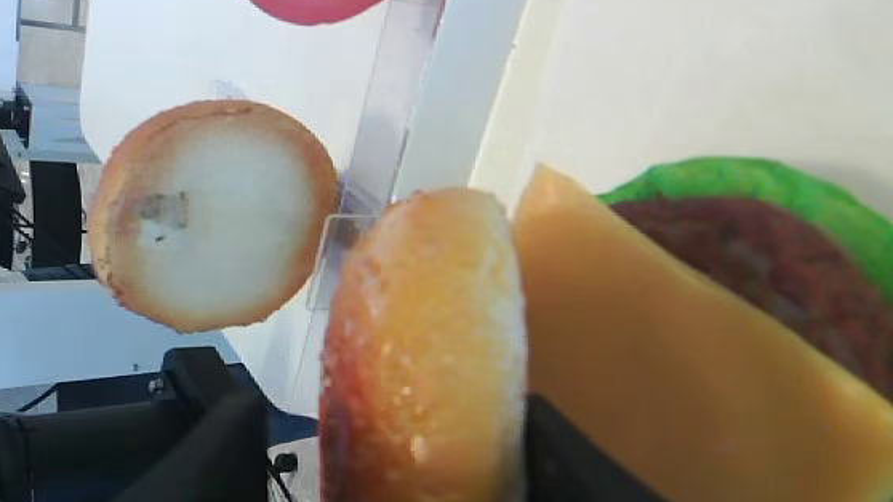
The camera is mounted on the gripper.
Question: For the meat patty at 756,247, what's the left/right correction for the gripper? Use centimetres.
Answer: I'd say 6.6 centimetres to the right.

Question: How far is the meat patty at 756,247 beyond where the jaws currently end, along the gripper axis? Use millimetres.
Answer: Roughly 27 millimetres.

